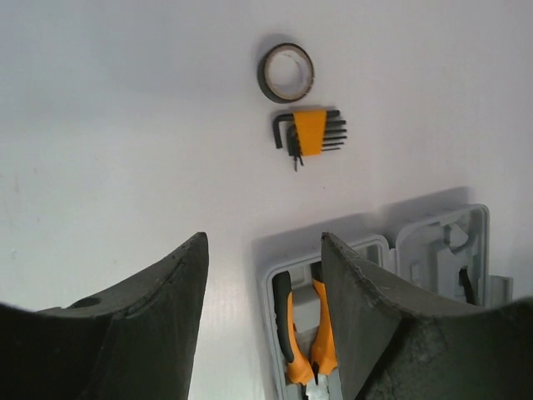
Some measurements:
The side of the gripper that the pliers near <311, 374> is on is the right.
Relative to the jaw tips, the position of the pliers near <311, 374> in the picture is lower.
